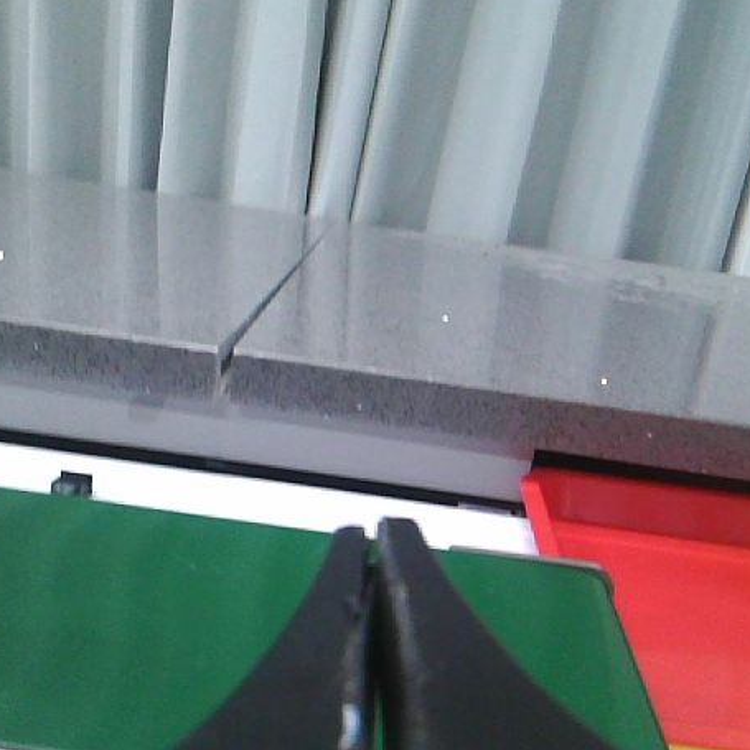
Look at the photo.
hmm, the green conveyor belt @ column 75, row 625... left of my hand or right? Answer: The green conveyor belt @ column 75, row 625? left.
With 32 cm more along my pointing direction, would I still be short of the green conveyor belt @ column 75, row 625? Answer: Nope
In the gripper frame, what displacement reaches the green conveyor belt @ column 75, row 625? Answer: The gripper should go 11.5 cm left, 12.9 cm down and 15.5 cm forward.
